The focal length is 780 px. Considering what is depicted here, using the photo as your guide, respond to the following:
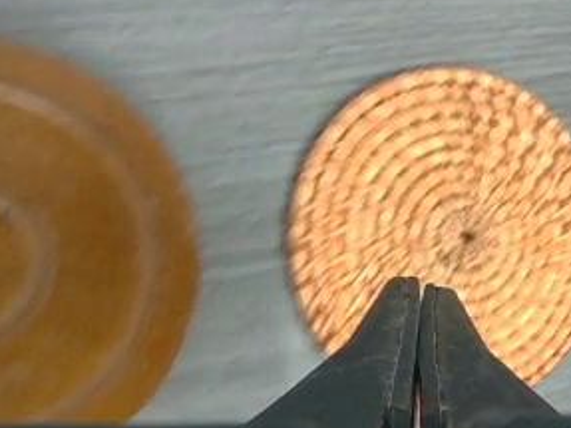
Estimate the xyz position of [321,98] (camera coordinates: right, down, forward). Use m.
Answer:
(0.011, -0.034, 0.232)

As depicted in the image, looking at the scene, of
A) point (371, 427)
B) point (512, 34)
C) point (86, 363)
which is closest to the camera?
point (371, 427)

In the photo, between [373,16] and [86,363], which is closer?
[86,363]

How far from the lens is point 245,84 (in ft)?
0.745

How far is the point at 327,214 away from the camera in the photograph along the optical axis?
0.743ft

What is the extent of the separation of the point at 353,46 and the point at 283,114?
0.030m

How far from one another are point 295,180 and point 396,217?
0.032 m

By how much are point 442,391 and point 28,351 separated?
140 mm

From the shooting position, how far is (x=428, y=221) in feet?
0.764

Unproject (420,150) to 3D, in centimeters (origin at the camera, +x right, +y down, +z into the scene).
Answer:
(4.1, -1.9, 23.3)

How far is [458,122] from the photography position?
236 millimetres

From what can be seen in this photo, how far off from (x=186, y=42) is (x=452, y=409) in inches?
6.41

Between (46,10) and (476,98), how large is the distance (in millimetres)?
124

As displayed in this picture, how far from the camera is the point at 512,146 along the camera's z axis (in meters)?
0.239

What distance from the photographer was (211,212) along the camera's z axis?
22.3 cm

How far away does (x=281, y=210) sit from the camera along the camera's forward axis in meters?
0.228

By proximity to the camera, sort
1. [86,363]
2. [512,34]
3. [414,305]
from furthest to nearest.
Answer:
[512,34], [86,363], [414,305]

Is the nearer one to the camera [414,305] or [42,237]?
[414,305]

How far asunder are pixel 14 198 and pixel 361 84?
99 mm

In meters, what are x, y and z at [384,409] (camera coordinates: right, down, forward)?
(0.011, 0.021, 0.085)

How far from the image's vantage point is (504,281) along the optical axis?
237mm

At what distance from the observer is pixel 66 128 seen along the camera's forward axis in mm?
208

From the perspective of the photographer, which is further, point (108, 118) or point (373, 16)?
point (373, 16)
